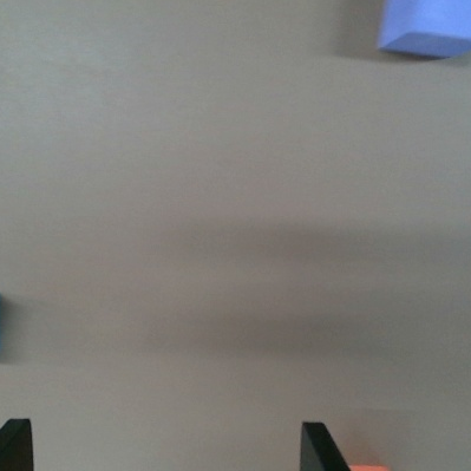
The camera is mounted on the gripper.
Is the blue block seen at (436, 18) left or right of the robot hand? Format: JSON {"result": "right"}
Looking through the wrist camera, do I go up or down to face the blue block seen at (436, 18) head-on? Format: JSON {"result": "up"}
How far forward is the blue block seen at (436, 18), measured from the fingertips along where the gripper points? (in centimeters) No need to be exact. Format: JSON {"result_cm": 17}
